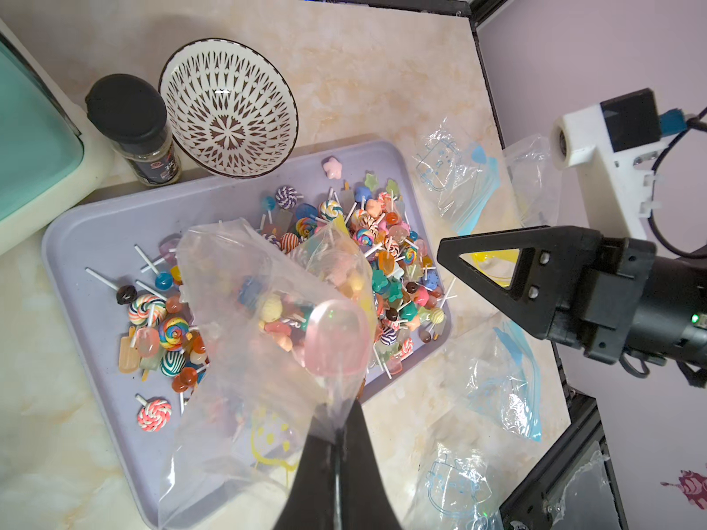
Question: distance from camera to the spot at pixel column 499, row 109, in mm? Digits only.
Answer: 602

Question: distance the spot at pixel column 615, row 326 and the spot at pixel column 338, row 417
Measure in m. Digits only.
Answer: 0.178

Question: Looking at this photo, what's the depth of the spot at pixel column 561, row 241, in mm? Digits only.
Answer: 191

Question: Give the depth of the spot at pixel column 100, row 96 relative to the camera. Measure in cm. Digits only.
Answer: 16.0

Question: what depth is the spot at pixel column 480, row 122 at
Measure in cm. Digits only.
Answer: 50.9

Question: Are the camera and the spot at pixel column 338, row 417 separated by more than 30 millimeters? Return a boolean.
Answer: True

